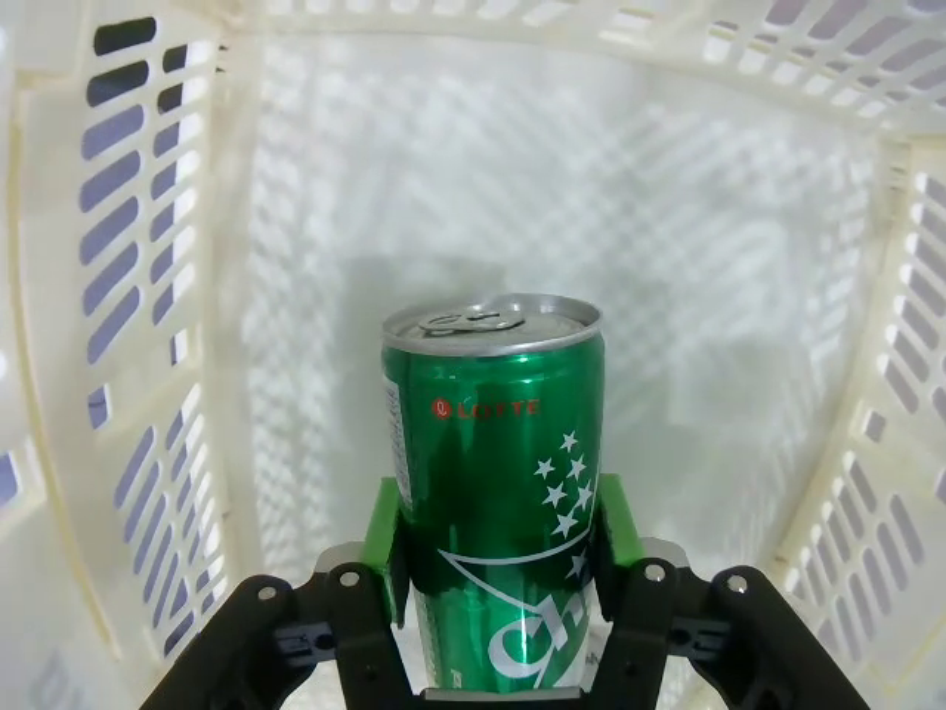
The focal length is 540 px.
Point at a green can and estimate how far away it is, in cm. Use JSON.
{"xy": [494, 380], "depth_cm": 10.5}
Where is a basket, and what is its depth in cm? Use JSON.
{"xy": [241, 178], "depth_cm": 15.1}
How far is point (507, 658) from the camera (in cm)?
12.2
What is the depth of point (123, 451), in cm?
11.4
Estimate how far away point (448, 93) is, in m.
0.144
